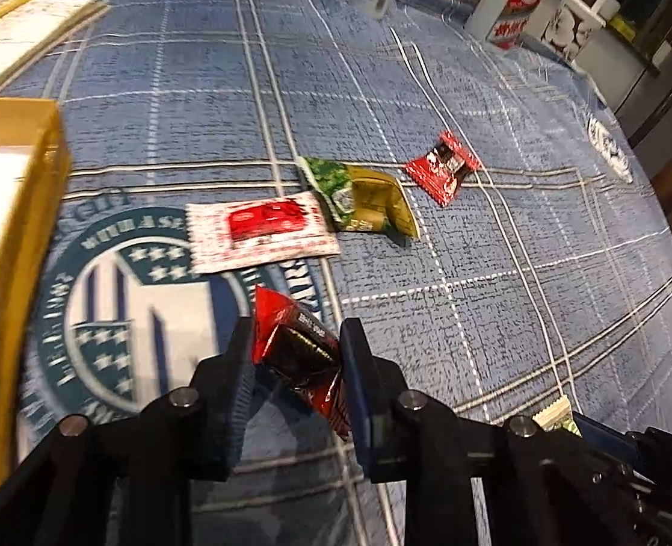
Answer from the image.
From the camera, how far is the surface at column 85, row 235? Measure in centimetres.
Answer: I'd say 15.0 centimetres.
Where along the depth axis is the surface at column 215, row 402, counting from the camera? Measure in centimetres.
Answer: 8.0 centimetres or so.
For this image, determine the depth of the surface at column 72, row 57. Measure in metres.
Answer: Looks like 0.193 metres.
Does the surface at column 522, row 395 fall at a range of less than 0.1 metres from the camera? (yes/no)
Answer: No.
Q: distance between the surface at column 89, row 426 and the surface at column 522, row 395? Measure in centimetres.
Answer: Somewhere around 21.1 centimetres.
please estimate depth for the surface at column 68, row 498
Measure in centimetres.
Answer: That's 4.4 centimetres.
